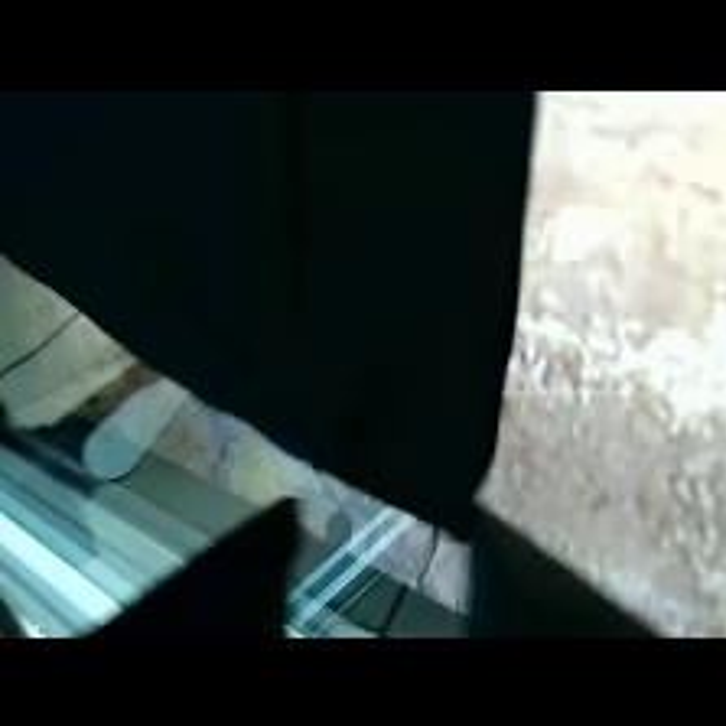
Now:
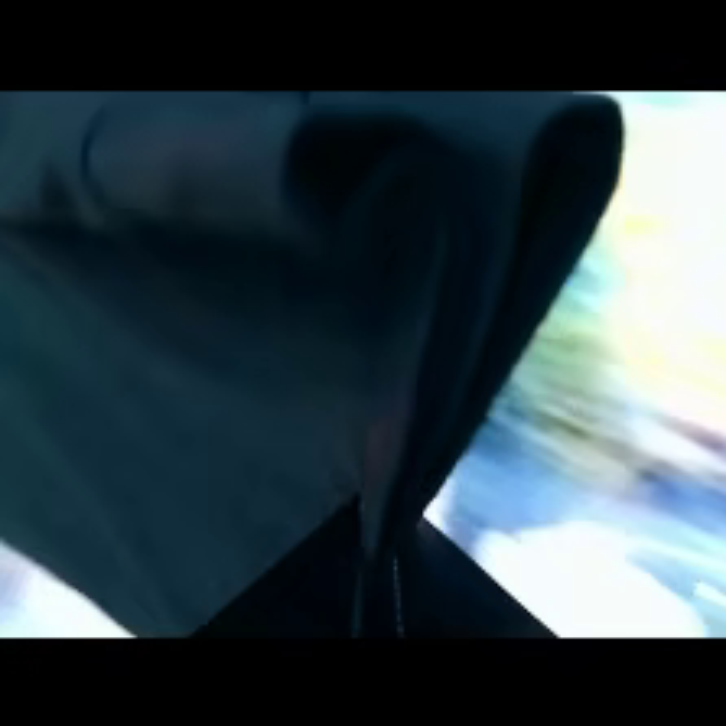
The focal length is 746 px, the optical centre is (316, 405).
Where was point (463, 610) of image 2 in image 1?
on the gripper
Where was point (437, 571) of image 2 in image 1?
on the gripper
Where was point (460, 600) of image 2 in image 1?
on the gripper
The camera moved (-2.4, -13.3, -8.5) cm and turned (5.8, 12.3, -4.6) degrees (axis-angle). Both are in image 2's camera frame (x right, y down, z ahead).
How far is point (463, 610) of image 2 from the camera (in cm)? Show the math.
In image 1: it moves with the camera, so can't triangulate
Depth by eye ~ 11.1 cm
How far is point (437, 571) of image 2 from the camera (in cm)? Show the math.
In image 1: it moves with the camera, so can't triangulate
Depth by eye ~ 12.5 cm
